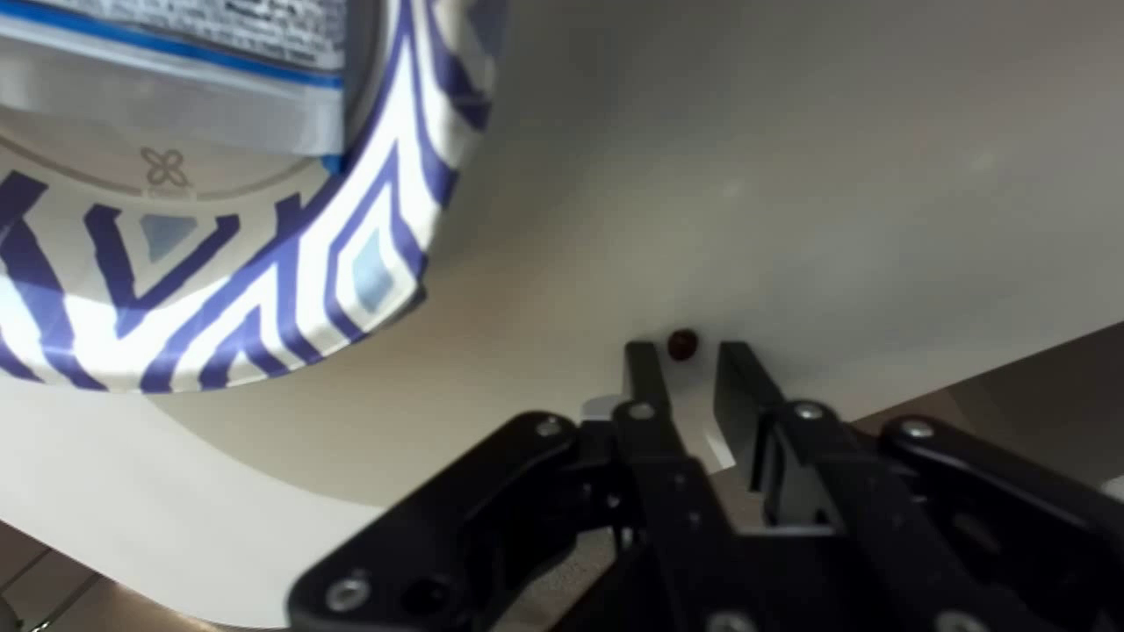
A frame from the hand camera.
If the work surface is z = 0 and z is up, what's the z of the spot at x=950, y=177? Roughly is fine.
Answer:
0 centimeters
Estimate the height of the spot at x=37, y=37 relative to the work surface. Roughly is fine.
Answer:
3 centimeters
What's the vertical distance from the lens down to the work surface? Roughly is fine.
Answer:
13 centimeters
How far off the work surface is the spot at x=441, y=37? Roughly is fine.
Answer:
4 centimeters
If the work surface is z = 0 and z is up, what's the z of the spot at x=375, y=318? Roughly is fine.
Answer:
4 centimeters
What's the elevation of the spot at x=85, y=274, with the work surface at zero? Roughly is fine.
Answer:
2 centimeters
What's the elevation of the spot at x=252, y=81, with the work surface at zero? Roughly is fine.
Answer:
2 centimeters
